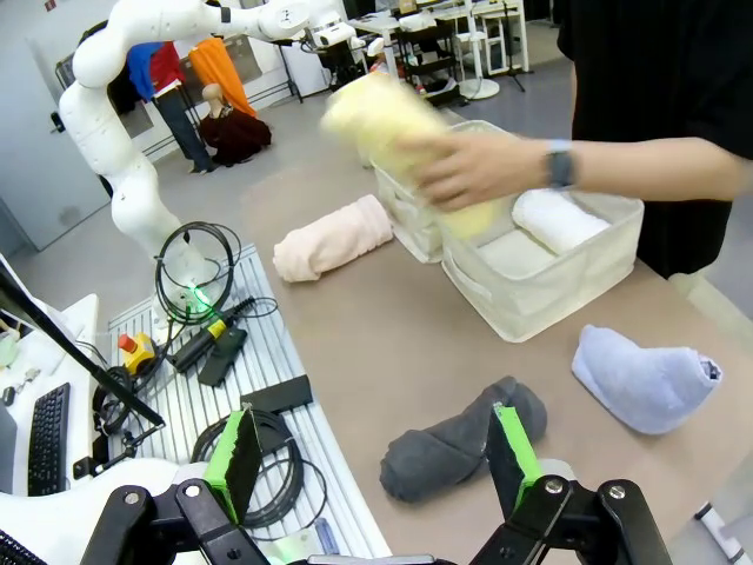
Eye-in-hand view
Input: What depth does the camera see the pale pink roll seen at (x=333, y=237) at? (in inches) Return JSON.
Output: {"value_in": 30.1}
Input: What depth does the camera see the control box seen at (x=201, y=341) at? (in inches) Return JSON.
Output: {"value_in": 36.6}
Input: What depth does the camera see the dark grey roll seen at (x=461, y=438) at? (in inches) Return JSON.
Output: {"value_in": 18.2}
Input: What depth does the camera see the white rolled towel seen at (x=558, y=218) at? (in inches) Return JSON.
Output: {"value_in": 26.9}
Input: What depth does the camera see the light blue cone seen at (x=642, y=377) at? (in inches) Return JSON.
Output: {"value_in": 16.2}
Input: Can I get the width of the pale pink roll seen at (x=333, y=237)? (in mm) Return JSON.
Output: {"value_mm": 94}
